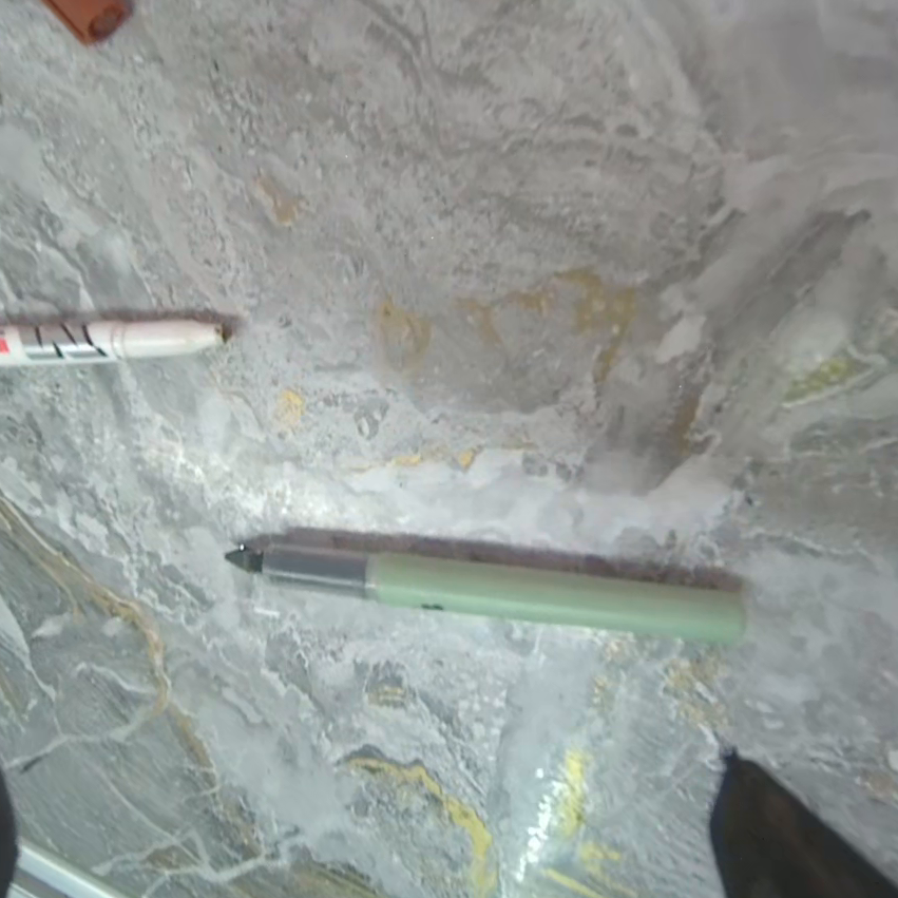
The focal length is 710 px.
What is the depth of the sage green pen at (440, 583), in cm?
16.5
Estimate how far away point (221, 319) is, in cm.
18.2
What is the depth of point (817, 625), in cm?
15.4
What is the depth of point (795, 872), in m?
0.077
